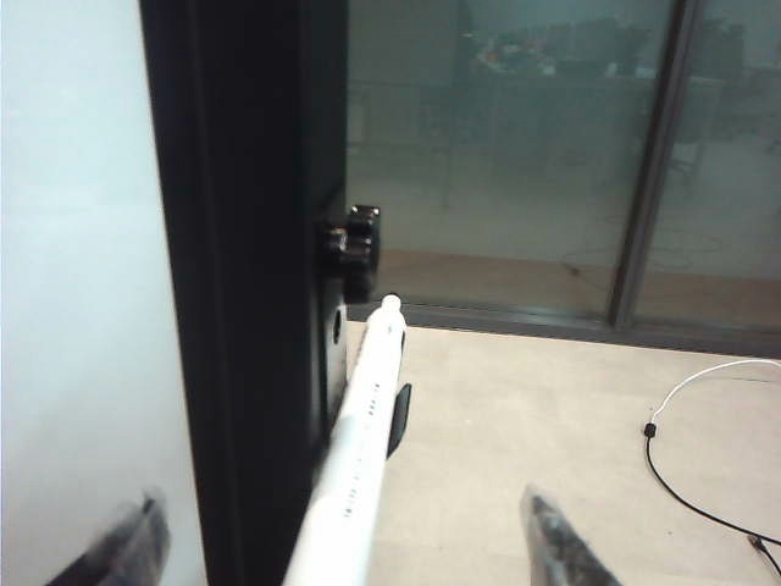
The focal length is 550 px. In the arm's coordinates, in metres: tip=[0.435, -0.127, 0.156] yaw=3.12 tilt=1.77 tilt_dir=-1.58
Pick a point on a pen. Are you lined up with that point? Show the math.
Pen: pixel (356, 455)
Spot straight below the gripper: (341, 585)
Offset right in the image ≈ -0.001 m
Offset up in the image ≈ 0.031 m
Image right, in the arm's axes = (cos(yaw), sin(yaw)) = (cos(3.12), sin(3.12)) = (-1.000, 0.022)
Image up, in the arm's axes = (-sin(yaw), cos(yaw)) = (-0.022, -1.000)
Move = offset right * image right + offset up * image up = -0.001 * (-1.000, 0.022) + 0.031 * (-0.022, -1.000) = (0.000, -0.031) m
Goal = tip + move = (0.435, -0.127) + (0.000, -0.031) = (0.435, -0.158) m
Length of the move = sqrt(0.000^2 + (-0.031)^2) = 0.031 m
Lined up (within 0.02 m)? 0.031 >= 0.02, so no
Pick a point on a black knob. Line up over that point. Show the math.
Black knob: pixel (355, 250)
Spot straight below the gripper: (341, 585)
Offset right in the image ≈ -0.004 m
Offset up in the image ≈ 0.038 m
Image right, in the arm's axes = (cos(yaw), sin(yaw)) = (cos(3.12), sin(3.12)) = (-1.000, 0.022)
Image up, in the arm's axes = (-sin(yaw), cos(yaw)) = (-0.022, -1.000)
Move = offset right * image right + offset up * image up = -0.004 * (-1.000, 0.022) + 0.038 * (-0.022, -1.000) = (0.003, -0.038) m
Goal = tip + move = (0.435, -0.127) + (0.003, -0.038) = (0.438, -0.165) m
Length of the move = sqrt(0.003^2 + (-0.038)^2) = 0.038 m
Lined up before the move (within 0.02 m)? 0.038 >= 0.02, so no
